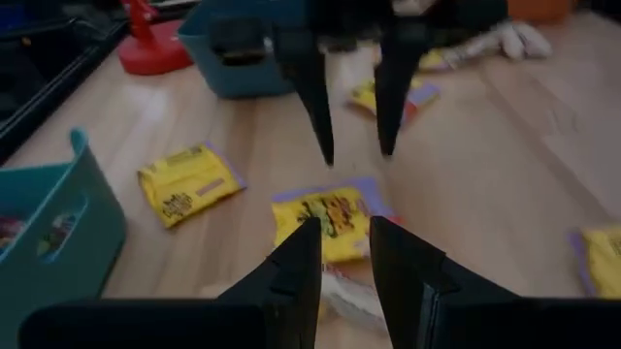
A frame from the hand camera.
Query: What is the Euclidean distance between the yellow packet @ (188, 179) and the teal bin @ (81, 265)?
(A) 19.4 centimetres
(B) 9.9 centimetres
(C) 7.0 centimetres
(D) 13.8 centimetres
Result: (B)
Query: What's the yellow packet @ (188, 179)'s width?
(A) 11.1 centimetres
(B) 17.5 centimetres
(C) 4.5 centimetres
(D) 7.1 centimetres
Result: (D)
